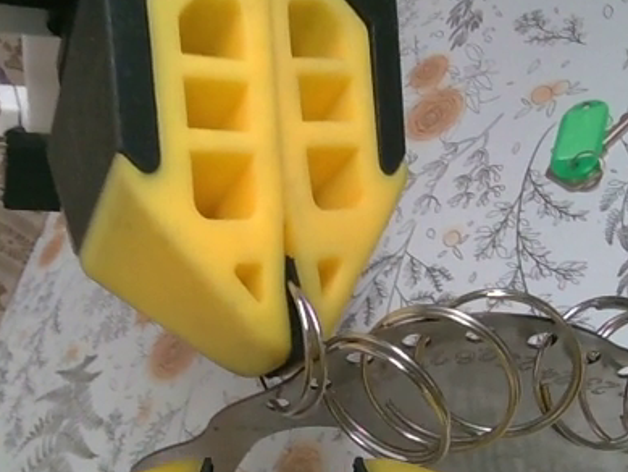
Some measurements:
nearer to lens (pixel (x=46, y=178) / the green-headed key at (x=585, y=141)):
pixel (x=46, y=178)
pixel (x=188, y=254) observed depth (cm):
8.8
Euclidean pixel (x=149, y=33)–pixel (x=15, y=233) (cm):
65.8
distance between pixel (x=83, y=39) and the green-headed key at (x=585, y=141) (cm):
26.7
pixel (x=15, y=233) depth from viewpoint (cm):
66.7
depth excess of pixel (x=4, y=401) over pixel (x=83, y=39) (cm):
40.3
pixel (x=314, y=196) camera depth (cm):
10.9
